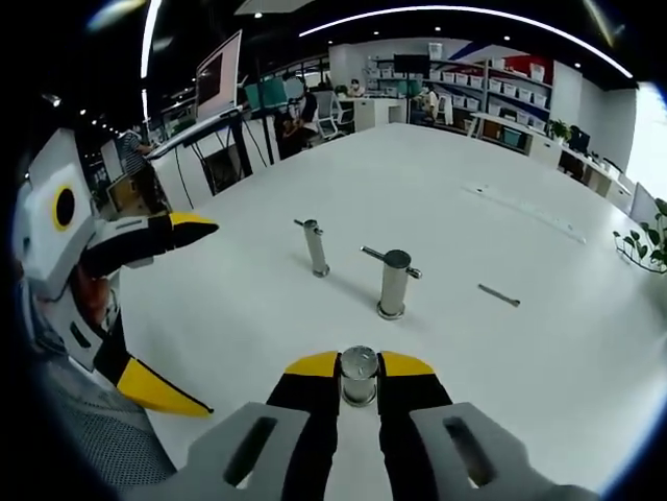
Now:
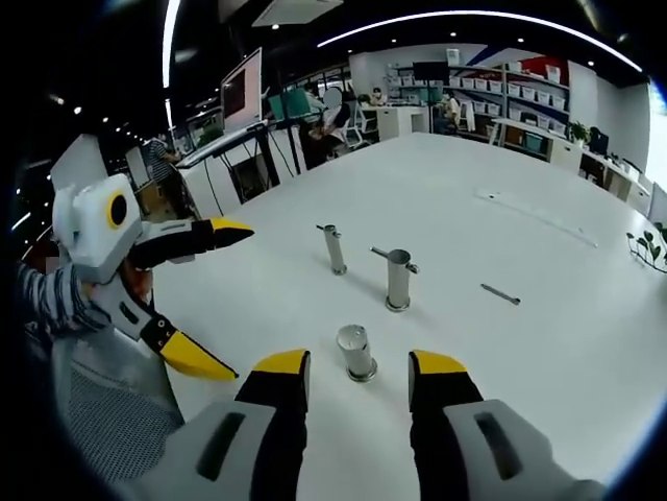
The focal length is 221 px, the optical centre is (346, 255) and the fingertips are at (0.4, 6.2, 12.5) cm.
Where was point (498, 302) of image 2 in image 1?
[497, 304]
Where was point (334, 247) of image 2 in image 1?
[315, 246]
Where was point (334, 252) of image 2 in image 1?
[315, 251]
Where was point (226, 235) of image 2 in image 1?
[187, 231]
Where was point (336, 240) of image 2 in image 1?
[317, 238]
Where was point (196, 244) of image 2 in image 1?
[155, 244]
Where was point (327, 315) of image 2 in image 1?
[310, 325]
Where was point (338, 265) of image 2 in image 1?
[319, 266]
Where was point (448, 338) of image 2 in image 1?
[448, 348]
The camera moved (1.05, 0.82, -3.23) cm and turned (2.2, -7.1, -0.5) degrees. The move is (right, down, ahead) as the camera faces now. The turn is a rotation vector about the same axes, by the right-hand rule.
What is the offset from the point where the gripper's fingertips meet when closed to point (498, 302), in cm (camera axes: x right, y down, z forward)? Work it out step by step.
Same point in image 1: (497, 304)
Lens distortion: large, but it has little effect on this depth
Without the rotation = (497, 304) rotated by (-2.2, 7.1, 0.5) degrees = (542, 320)
Disparity in x = 542 - 498 = 44 px
Pixels from centre = 542 - 346 = 196 px
Depth = (focal length * move right - pixels from centre * move ahead) / disparity = (221 * 1.05 - 196 * (-3.23)) / 44 = (232.05 - (-633.08)) / 44 = 865.13 / 44 = 19.7 cm
Right of the camera: about 16.7 cm
Down from the camera: about 5.2 cm
Offset = (right, down, depth) - fingertips = (16.7, 5.2, 19.7) - (0.4, 6.2, 12.5) = (16.3, -1.0, 7.2) cm
Between the fingers? no
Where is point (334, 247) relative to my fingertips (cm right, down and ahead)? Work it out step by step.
Same point in image 1: (315, 246)
Lens distortion: small
Without the rotation = (315, 246) rotated by (-2.2, 7.1, 0.5) degrees = (343, 254)
Disparity in x = 343 - 334 = 9 px, too small to triangulate
Estimated depth: about 24.1 cm
Right of the camera = (x - centre x) * depth / focal length = (334 - 346) * 24.1 / 221 = -1.3 cm
Down from the camera = (y - centre y) * depth / focal length = (247 - 255) * 24.1 / 221 = -0.9 cm
Offset = (right, down, depth) - fingertips = (-1.3, -0.9, 24.1) - (0.4, 6.2, 12.5) = (-1.7, -7.1, 11.6) cm
Between the fingers? no
